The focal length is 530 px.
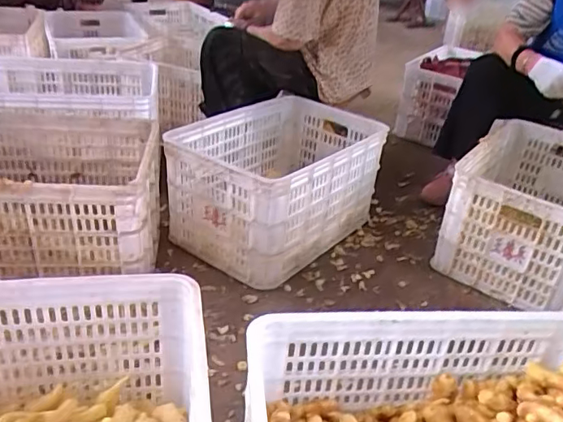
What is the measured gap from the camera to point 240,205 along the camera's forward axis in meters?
1.149

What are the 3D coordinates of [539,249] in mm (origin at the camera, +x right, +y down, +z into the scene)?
(578, 87, 1174)

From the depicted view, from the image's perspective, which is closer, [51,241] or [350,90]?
[51,241]

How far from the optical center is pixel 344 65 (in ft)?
5.042

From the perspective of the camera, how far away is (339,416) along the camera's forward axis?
30.68 inches

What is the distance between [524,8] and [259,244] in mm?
1122

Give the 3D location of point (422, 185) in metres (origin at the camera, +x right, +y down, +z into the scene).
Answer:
(0.457, -0.083, 1.699)

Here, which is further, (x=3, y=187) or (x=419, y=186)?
(x=419, y=186)

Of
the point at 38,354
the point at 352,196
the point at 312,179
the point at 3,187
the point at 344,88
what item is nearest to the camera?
the point at 38,354

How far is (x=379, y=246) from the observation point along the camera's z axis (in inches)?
56.78

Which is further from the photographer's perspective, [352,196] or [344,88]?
[344,88]

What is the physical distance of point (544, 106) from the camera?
4.819 ft

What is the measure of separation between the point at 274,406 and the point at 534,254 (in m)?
0.737

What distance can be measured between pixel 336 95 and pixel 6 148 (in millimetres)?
897

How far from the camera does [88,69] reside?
1527mm

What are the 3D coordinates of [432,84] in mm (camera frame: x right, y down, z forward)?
(578, -483, 2011)

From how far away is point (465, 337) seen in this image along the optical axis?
787mm

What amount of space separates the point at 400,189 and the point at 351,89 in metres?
0.356

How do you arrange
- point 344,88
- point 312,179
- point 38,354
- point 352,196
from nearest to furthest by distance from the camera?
point 38,354
point 312,179
point 352,196
point 344,88

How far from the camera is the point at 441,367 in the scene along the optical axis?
814 mm

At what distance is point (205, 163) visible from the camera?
117.6 cm

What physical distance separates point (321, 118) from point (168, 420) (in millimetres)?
999

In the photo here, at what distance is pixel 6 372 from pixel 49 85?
0.956 metres
